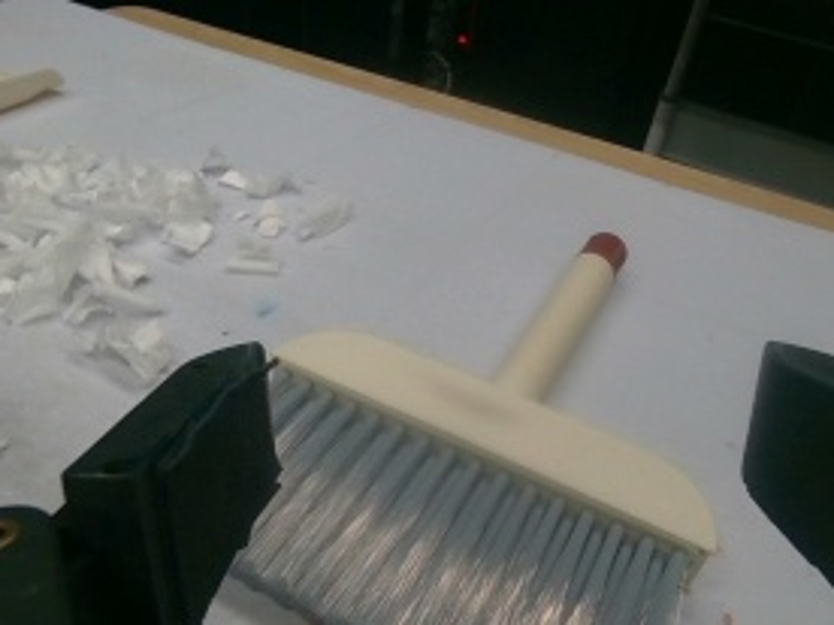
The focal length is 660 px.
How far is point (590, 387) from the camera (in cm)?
27.9
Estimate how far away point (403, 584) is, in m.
0.183
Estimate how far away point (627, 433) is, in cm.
26.0
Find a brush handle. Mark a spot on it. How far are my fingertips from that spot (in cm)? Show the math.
Where the fingertips would meet: at (510, 400), depth ≈ 11.2 cm
Brush handle: at (536, 357), depth ≈ 27.3 cm
Forward = object depth - fingertip depth = 27.3 - 11.2 = 16.1 cm
Right of the fingertips ≈ 2.4 cm
Down from the fingertips ≈ -0.8 cm
Straight-line distance = √(forward² + right² + down²) = √(16.1² + 2.4² + (-0.8)²) = 16.3 cm
